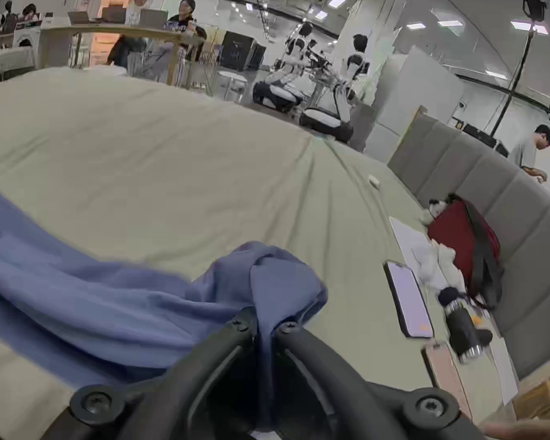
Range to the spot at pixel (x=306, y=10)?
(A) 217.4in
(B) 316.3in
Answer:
A
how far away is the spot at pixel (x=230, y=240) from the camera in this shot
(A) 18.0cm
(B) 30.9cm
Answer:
B
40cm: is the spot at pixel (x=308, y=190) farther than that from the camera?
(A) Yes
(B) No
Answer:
A
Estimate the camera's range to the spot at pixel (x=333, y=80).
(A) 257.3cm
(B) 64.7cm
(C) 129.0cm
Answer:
A
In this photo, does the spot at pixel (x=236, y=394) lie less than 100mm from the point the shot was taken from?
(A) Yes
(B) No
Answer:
A
